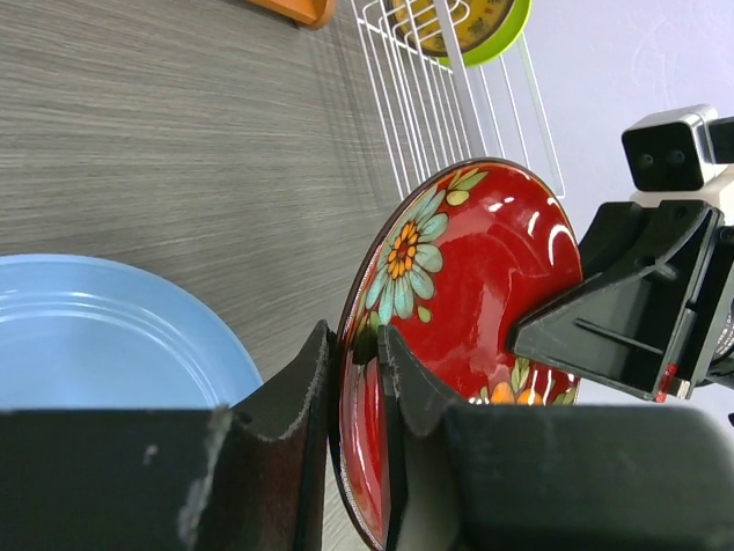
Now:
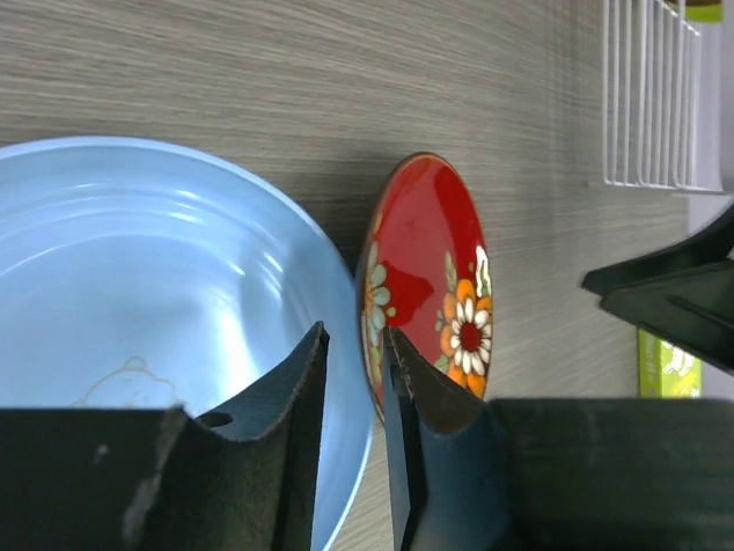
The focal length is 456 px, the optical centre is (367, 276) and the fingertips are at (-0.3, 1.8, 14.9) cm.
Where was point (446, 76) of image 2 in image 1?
[224, 148]
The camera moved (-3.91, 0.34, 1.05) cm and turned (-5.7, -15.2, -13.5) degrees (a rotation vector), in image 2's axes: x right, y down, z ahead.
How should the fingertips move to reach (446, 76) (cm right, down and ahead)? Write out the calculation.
Same point in image 1: (224, 148)
Lens distortion: small
Corrected for the turn = (224, 148) rotated by (5.7, 15.2, 13.5) degrees = (384, 87)
Disparity in x = 384 - 446 = -62 px
Pixels from centre = 384 - 367 = 17 px
Depth = (focal length * move right - pixels from centre * move ahead) / disparity = (456 * (-3.91) - 17 * 1.05) / (-62) = (-1782.96 - 17.85) / (-62) = -1800.81 / (-62) = 29.0 cm
Right of the camera = (x - centre x) * depth / focal length = (446 - 367) * 29.0 / 456 = 5.0 cm
Down from the camera = (y - centre y) * depth / focal length = (76 - 276) * 29.0 / 456 = -12.7 cm
From the fingertips = (right, down, depth) - fingertips = (5.0, -12.7, 29.0) - (-0.3, 1.8, 14.9) = (5.3, -14.5, 14.1) cm
If I closed now, would that point be between the fingertips? no
